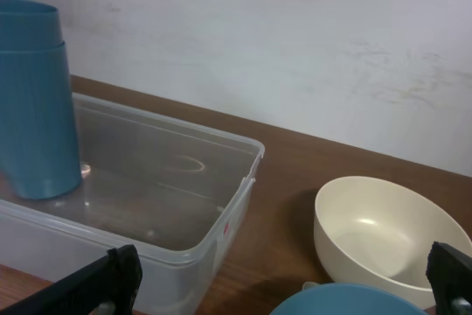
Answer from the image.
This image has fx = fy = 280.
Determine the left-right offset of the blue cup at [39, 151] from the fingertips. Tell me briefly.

For the blue cup at [39, 151]: 9.9 in left.

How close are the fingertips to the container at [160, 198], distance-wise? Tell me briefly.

Close to 12.3 in.

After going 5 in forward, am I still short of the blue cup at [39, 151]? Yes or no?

Yes.

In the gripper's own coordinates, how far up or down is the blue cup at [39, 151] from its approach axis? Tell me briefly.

Go 1.9 in down.

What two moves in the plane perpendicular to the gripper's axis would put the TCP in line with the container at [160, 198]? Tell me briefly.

Move the gripper 6.0 in left and 5.1 in down.

